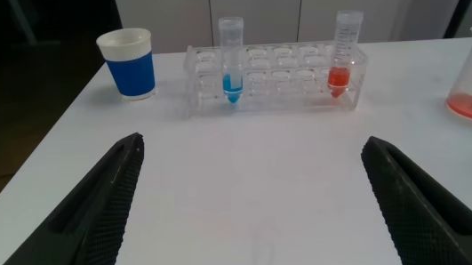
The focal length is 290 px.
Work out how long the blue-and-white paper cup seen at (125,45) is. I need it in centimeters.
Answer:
10.6 cm
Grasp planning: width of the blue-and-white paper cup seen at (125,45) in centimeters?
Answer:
6.3 cm
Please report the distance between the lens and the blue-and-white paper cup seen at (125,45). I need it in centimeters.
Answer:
39.5 cm
